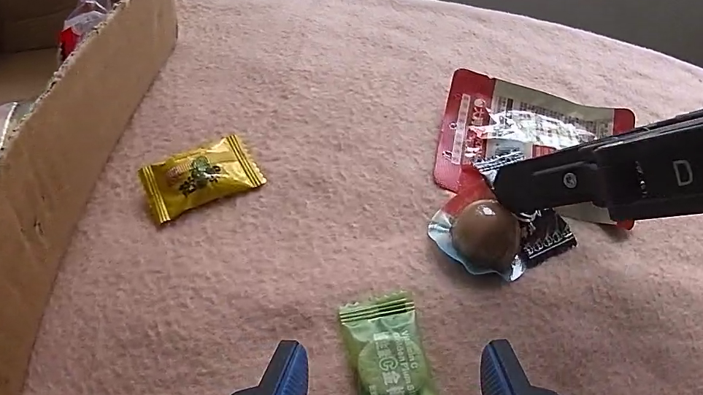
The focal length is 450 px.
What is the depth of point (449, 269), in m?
0.16
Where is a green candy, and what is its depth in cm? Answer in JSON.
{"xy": [396, 369], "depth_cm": 13.1}
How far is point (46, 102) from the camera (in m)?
0.10
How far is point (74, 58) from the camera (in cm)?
11.5
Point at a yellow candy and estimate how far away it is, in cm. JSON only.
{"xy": [201, 177], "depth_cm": 16.0}
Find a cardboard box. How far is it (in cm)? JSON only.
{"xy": [61, 159], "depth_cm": 12.3}
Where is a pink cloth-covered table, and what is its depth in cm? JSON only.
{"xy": [330, 78], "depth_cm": 22.1}
